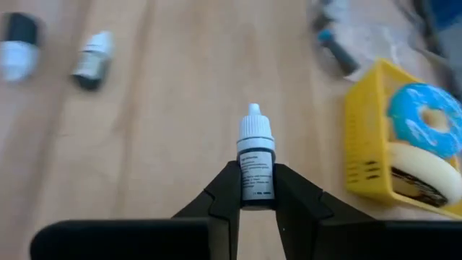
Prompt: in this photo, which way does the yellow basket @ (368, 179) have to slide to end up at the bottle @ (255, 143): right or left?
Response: Left.

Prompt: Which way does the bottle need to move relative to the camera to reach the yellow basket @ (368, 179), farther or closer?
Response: Farther.

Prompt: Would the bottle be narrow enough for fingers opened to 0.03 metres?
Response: Yes.

